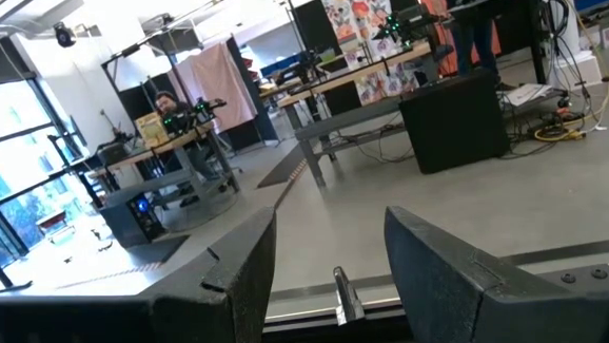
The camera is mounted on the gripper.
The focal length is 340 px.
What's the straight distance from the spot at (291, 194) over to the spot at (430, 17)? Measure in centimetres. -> 193.5 centimetres
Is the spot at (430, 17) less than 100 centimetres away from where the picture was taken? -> no
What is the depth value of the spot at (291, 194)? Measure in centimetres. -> 328.3 centimetres
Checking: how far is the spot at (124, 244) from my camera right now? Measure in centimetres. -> 365.3 centimetres
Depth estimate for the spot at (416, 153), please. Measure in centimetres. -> 249.1 centimetres
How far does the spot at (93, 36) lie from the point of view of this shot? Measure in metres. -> 5.043 metres
